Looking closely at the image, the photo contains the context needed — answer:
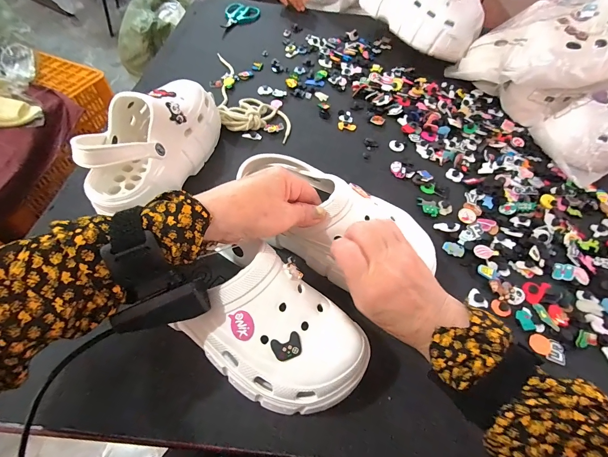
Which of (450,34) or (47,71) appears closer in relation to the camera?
(450,34)

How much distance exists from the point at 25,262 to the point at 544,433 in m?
0.360

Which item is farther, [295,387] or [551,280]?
[551,280]

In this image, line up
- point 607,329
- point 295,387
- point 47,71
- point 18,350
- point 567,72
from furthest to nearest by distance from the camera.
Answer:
point 47,71, point 567,72, point 607,329, point 295,387, point 18,350

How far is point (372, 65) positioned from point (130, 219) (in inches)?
25.59

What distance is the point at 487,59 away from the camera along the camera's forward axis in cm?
59.3

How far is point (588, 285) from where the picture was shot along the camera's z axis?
0.409 metres

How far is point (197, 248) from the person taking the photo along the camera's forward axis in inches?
9.22

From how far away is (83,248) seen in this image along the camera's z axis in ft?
0.680

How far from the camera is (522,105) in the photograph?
0.572 metres

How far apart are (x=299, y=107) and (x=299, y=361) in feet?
1.567

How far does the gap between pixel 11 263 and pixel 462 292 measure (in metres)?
0.442

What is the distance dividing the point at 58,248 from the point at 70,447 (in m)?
1.121

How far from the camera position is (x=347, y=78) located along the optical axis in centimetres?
65.4

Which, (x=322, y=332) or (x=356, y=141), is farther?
(x=356, y=141)

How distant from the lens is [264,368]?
26.5 centimetres

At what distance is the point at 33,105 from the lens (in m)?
1.092

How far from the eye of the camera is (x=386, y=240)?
265mm

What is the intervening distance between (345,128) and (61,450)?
1.219 meters

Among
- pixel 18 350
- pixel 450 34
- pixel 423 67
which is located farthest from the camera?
pixel 423 67

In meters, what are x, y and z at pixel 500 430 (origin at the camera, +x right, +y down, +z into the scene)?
(0.137, 0.140, 0.215)

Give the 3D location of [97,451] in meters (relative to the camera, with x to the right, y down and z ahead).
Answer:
(-0.645, 0.696, 0.965)

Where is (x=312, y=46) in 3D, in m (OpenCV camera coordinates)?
(0.021, -0.430, 0.730)
